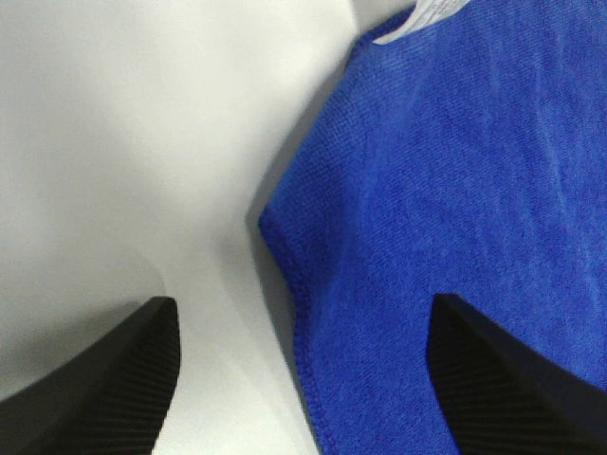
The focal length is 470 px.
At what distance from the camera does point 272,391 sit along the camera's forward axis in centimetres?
14.6

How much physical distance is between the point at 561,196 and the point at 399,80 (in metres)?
0.11

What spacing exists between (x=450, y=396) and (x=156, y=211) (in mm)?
85

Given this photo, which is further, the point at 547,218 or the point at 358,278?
the point at 547,218

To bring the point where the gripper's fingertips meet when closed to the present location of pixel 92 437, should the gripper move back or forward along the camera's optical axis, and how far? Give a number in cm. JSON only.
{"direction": "back", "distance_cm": 4.7}

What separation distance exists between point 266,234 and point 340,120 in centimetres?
4.0

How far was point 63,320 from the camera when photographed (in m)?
0.11

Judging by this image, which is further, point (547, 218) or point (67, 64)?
point (547, 218)

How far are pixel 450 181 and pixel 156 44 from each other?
0.11 metres

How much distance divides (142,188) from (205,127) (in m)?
0.02

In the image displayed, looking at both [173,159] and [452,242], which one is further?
[452,242]

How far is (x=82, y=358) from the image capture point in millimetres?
87

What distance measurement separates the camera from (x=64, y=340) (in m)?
0.12

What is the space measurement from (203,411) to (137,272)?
0.05 metres

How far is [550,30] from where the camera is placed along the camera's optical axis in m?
0.20

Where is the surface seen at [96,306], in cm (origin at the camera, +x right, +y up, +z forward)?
(-5.1, -2.5, 11.8)

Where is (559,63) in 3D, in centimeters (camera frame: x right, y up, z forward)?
(11.2, 6.2, 20.6)

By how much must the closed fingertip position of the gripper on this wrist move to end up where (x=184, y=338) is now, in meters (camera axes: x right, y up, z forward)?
(-0.032, -0.005, 0.009)

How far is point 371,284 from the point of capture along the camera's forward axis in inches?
6.31

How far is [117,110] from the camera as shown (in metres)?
0.12

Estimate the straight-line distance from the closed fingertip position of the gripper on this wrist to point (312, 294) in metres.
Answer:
0.02

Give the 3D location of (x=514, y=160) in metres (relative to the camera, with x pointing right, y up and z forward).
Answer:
(0.088, 0.019, 0.195)

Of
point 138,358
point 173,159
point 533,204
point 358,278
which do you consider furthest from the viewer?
point 533,204

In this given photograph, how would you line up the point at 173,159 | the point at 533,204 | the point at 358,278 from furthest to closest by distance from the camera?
1. the point at 533,204
2. the point at 358,278
3. the point at 173,159

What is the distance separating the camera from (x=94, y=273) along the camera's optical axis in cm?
11.7

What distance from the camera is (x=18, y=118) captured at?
10.6 cm

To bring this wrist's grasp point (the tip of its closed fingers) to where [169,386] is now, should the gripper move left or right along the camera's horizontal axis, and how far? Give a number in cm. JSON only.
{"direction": "left", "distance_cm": 3.1}
